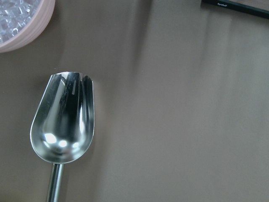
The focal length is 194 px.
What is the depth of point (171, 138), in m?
0.34
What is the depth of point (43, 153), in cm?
29.6
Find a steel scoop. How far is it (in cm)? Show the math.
Position in the image: (63, 121)
Edges: (31, 125), (88, 147)
Size in pixels = √((88 - 31)² + (147 - 125)²) = 61 px
Actual size ≈ 9.5 cm
Depth = focal length × actual size / size in pixels = 194 × 9.5 / 61 = 30.2 cm
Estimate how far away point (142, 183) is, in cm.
33.8
